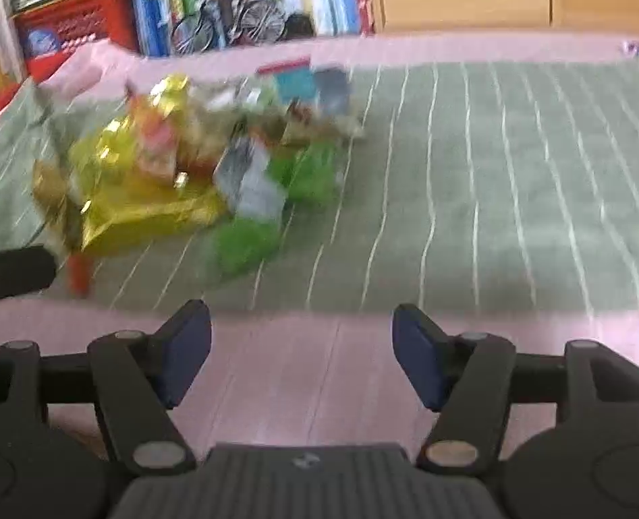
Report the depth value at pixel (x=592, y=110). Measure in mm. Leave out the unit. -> 375
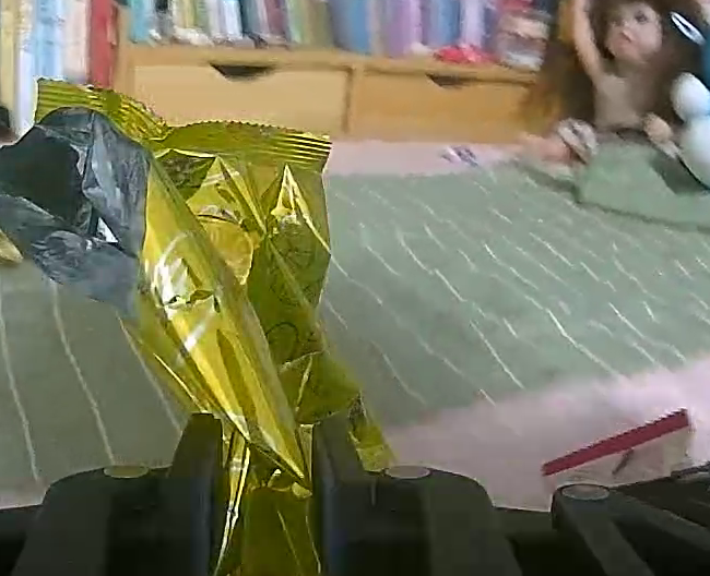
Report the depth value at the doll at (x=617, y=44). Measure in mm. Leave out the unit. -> 823
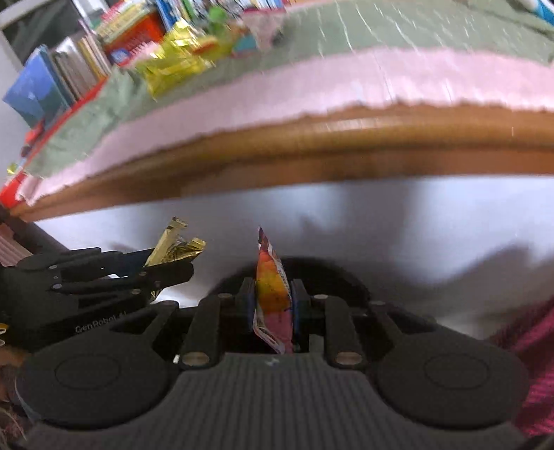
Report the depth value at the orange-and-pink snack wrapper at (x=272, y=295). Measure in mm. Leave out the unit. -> 125
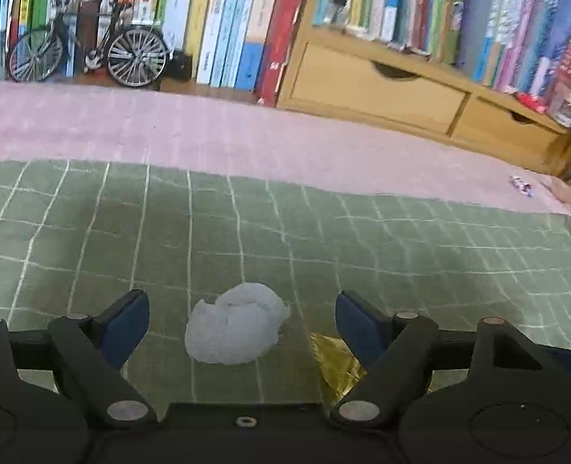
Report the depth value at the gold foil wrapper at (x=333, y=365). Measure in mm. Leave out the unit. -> 179
